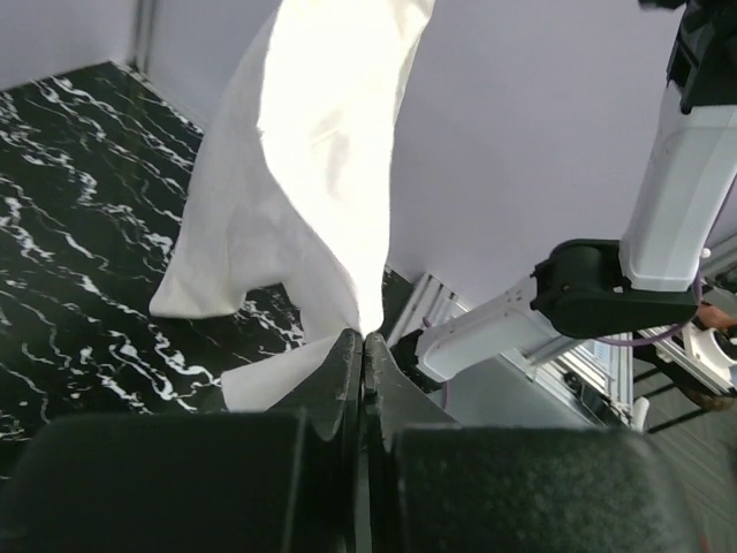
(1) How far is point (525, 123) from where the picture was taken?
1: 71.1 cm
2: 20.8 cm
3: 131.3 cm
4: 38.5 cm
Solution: 1
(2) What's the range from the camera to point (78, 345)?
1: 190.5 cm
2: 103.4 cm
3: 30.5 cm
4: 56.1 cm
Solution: 4
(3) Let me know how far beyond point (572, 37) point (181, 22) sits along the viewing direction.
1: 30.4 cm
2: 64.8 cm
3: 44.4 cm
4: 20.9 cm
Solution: 4
